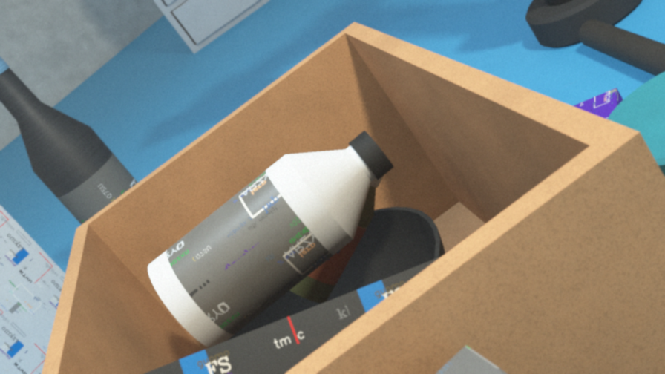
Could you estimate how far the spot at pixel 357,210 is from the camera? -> 50.5 centimetres.
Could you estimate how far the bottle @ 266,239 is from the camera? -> 48.6 centimetres.
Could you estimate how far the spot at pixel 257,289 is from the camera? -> 49.3 centimetres.
